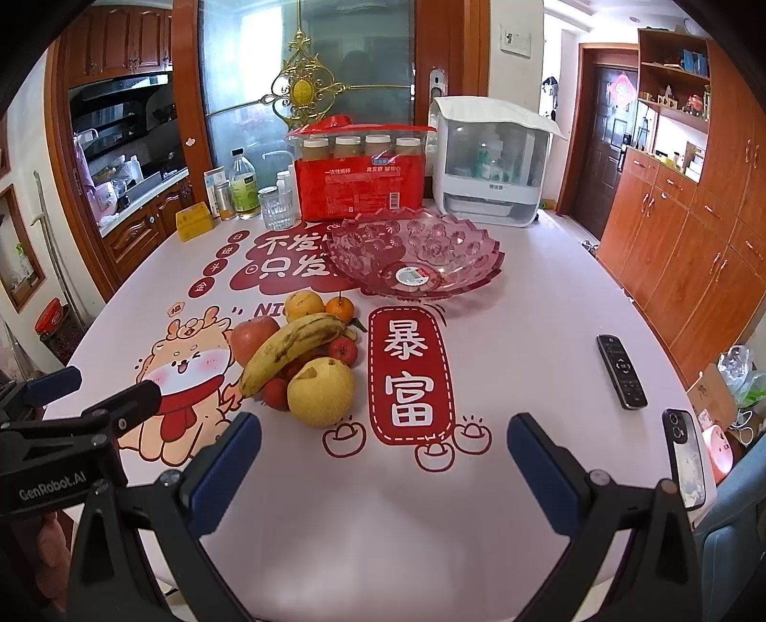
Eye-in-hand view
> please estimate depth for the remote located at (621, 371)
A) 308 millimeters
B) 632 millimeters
A)
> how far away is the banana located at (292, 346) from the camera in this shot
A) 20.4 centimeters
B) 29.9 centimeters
B)
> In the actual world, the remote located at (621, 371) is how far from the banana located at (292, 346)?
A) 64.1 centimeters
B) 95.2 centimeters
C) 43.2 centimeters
C)
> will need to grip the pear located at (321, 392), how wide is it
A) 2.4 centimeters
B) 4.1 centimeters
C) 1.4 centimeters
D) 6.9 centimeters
D)
